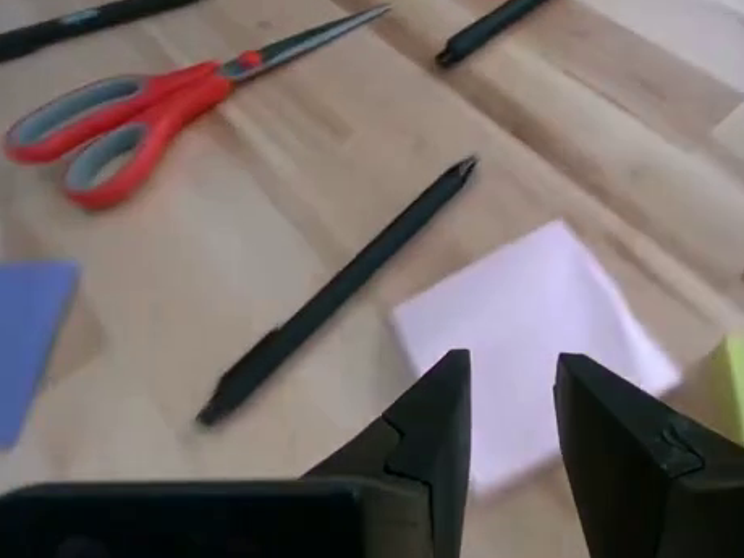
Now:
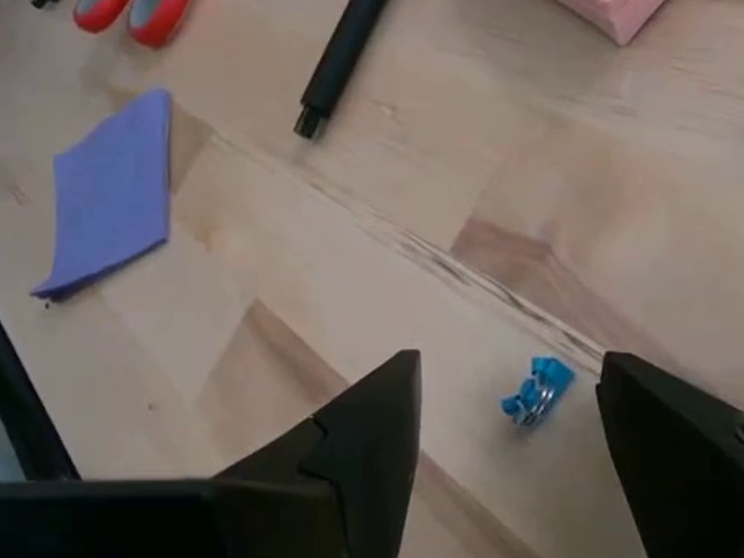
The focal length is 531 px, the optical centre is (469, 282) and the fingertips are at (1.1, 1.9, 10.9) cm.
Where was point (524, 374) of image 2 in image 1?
out of view
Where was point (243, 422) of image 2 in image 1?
out of view
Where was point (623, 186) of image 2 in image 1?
out of view
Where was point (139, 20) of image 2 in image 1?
[78, 180]
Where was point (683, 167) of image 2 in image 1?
out of view
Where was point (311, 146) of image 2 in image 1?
[205, 432]
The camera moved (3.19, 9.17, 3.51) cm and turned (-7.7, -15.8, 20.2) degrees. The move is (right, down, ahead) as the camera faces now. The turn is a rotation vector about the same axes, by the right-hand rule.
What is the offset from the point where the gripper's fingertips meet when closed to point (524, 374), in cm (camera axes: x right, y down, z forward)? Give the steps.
Match in image 1: out of view, so can't triangulate
Estimated depth: about 12.2 cm
Right of the camera = (x - centre x) * depth / focal length = (524 - 469) * 12.2 / 531 = 1.3 cm
Down from the camera = (y - centre y) * depth / focal length = (374 - 282) * 12.2 / 531 = 2.1 cm
Offset = (right, down, depth) - fingertips = (1.3, 2.1, 12.2) - (1.1, 1.9, 10.9) = (0.2, 0.2, 1.3) cm
Between the fingers? maybe
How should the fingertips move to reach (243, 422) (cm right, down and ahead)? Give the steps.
Match in image 1: out of view, so can't triangulate
Estimated depth: about 16.0 cm
Right of the camera = (x - centre x) * depth / focal length = (243 - 469) * 16.0 / 531 = -6.8 cm
Down from the camera = (y - centre y) * depth / focal length = (422 - 282) * 16.0 / 531 = 4.2 cm
Offset = (right, down, depth) - fingertips = (-6.8, 4.2, 16.0) - (1.1, 1.9, 10.9) = (-7.9, 2.3, 5.1) cm
Between the fingers? no
